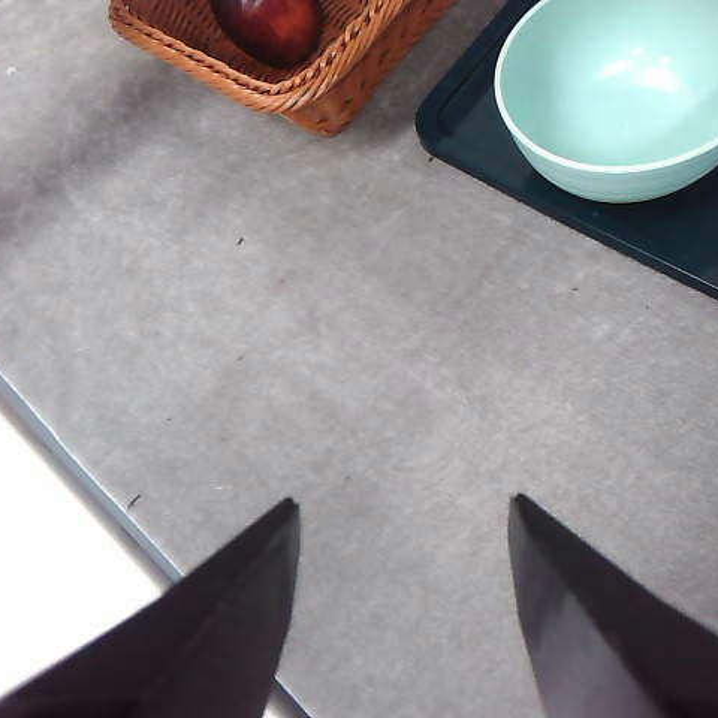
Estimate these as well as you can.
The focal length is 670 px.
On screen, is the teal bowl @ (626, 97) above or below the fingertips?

above

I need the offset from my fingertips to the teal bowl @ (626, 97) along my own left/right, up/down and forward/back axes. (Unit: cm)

right: 11.8 / up: 7.0 / forward: 27.7

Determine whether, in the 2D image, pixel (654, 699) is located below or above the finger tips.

below

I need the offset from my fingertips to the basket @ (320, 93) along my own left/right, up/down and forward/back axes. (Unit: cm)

left: 4.2 / up: 7.3 / forward: 27.2

